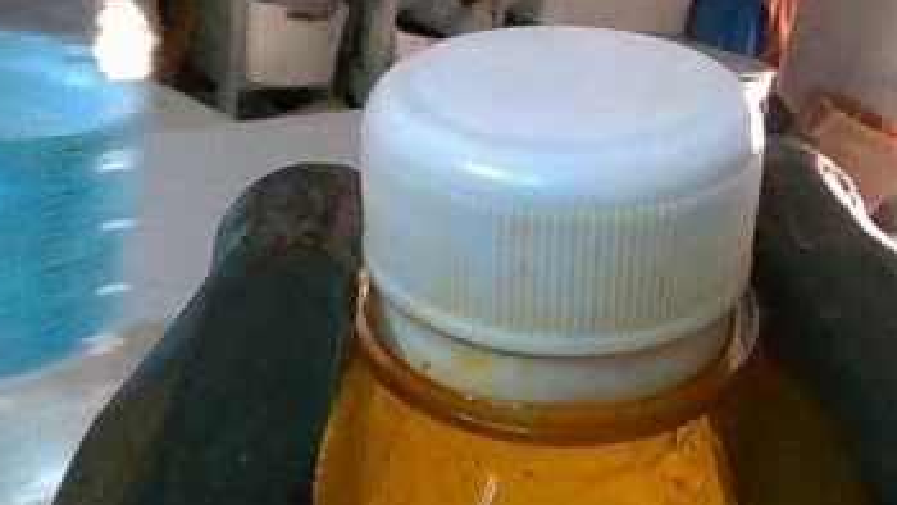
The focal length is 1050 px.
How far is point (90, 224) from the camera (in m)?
0.21
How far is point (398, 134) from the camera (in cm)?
6.5
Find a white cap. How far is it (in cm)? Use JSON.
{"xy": [562, 173], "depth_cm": 5.9}
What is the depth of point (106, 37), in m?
0.20
